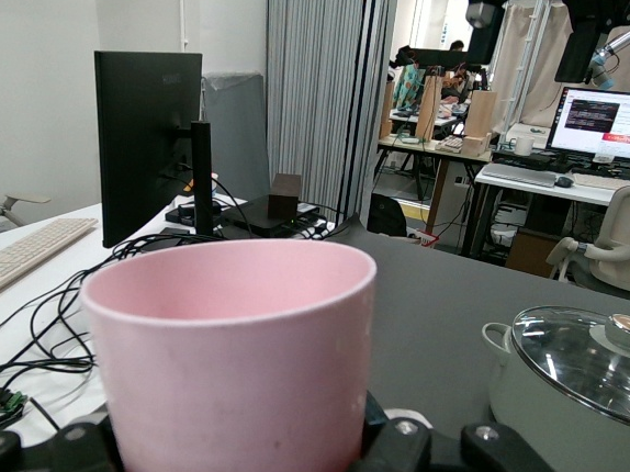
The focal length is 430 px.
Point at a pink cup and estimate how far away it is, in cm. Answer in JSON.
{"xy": [231, 343], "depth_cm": 7.7}
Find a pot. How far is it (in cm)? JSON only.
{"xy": [560, 381], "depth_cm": 49.9}
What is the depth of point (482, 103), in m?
2.407
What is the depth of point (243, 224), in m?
1.105
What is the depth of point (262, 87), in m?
2.548
